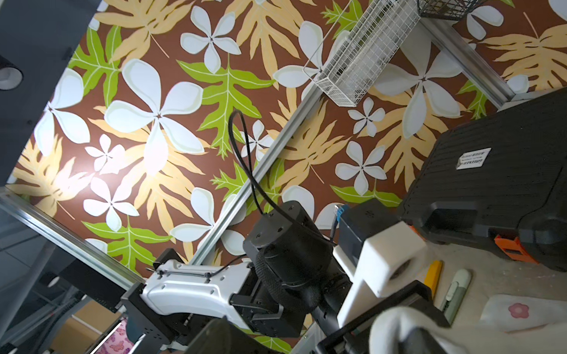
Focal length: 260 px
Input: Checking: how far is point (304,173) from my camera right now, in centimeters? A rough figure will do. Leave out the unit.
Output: 72
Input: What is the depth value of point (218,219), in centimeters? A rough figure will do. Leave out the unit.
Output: 75
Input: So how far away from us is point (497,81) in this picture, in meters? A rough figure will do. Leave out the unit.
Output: 0.62
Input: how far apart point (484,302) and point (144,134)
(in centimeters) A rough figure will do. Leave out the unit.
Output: 82
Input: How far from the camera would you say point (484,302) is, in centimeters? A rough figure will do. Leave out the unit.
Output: 36
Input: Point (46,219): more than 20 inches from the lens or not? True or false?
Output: true
